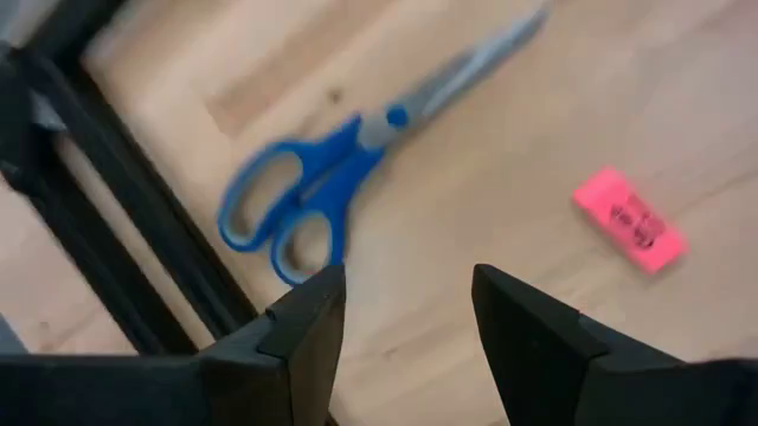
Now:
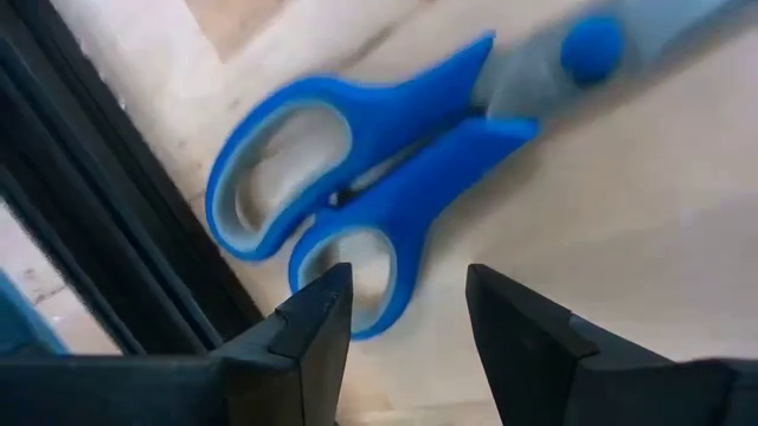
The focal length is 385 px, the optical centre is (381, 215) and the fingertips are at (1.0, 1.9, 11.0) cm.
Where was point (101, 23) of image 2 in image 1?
[155, 129]
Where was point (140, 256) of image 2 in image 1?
[165, 271]
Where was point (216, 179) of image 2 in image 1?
[227, 206]
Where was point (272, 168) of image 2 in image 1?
[261, 196]
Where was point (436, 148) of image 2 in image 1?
[344, 167]
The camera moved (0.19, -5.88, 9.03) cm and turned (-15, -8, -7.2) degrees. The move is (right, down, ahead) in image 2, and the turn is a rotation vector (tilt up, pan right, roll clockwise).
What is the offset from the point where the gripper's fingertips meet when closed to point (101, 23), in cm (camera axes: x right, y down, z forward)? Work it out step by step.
Same point in image 1: (155, 129)
Lens distortion: small
Corrected for the turn = (155, 129) rotated by (15, 8, 7.2) degrees = (222, -2)
Disparity in x = 222 − 101 = 121 px
Pixels from centre = 222 − 381 = -159 px
Depth = (focal length × move right − pixels from centre × move ahead) / disparity = (385 × 0.19 − (-159) × 9.03) / 121 = (73.15 − (-1435.77)) / 121 = 1508.92 / 121 = 12.5 cm
Right of the camera ≈ -9.2 cm
Down from the camera ≈ -6.4 cm
From the fingertips = (right, down, depth) − fingertips = (-9.2, -6.4, 12.5) − (1.0, 1.9, 11.0) = (-10.2, -8.3, 1.5) cm
Would closing now pinch that exact spot? no
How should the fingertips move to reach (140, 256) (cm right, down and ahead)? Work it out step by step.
Same point in image 1: (165, 271)
Lens distortion: small
Corrected for the turn = (165, 271) rotated by (15, 8, 7.2) degrees = (231, 147)
Disparity in y = 147 − 256 = -109 px
Pixels from centre = 147 − 215 = -68 px
Depth = (focal length × move down − pixels from centre × move ahead) / disparity = (385 × (-5.88) − (-68) × 9.03) / (-109) = (-2263.8 − (-614.04)) / (-109) = -1649.76 / (-109) = 15.1 cm
Right of the camera = (x − centre x) × depth / focal length = (140 − 381) × 15.1 / 385 = -9.5 cm
Down from the camera = (y − centre y) × depth / focal length = (256 − 215) × 15.1 / 385 = 1.6 cm
From the fingertips = (right, down, depth) − fingertips = (-9.5, 1.6, 15.1) − (1.0, 1.9, 11.0) = (-10.5, -0.3, 4.1) cm
Would closing now pinch that exact spot? no
